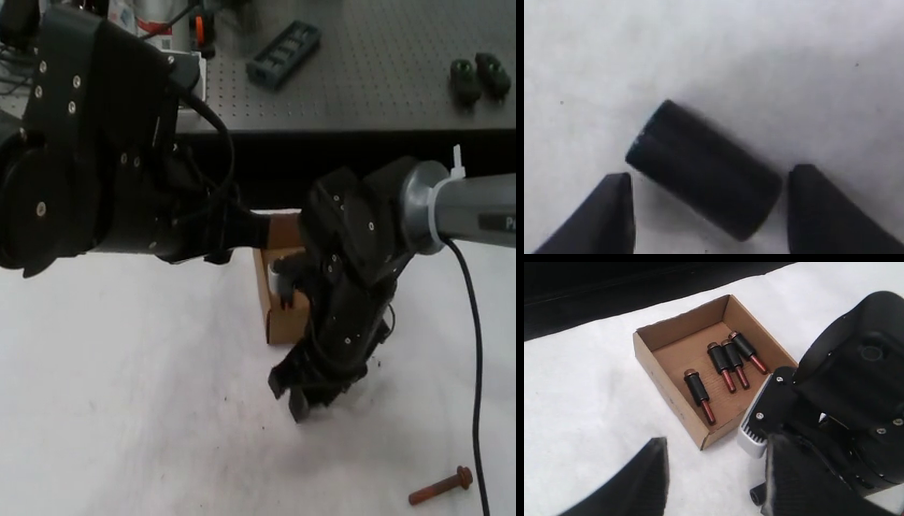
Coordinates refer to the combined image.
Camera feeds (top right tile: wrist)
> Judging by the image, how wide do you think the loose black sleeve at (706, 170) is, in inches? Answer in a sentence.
The loose black sleeve at (706, 170) is approximately 0.7 inches in width.
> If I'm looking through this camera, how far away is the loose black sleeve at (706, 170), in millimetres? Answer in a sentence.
The camera sees the loose black sleeve at (706, 170) at a depth of 112 millimetres.
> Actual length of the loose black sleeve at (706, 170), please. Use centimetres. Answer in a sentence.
In real life, the loose black sleeve at (706, 170) is about 3.5 centimetres long.
